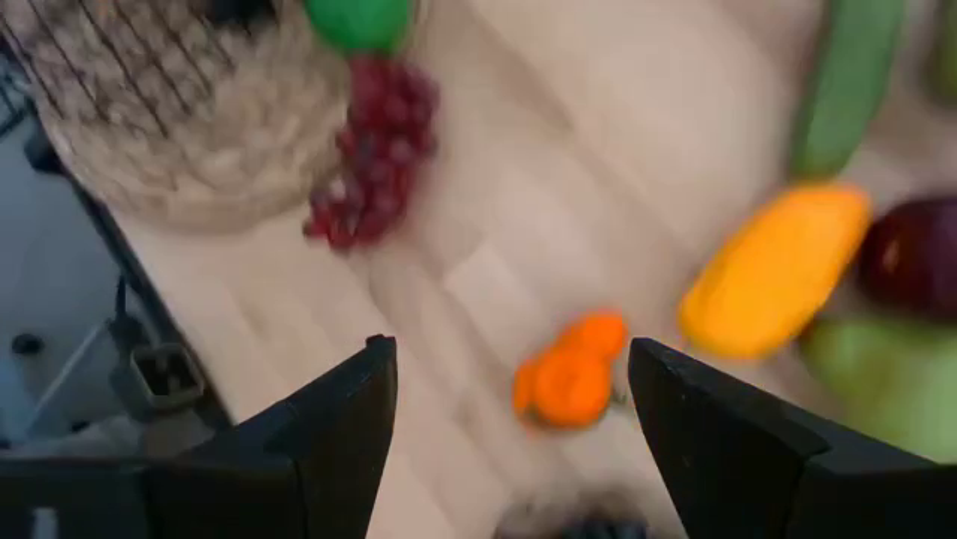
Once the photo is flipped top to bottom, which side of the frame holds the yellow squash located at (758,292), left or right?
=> right
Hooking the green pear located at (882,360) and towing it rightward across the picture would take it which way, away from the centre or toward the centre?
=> away from the centre
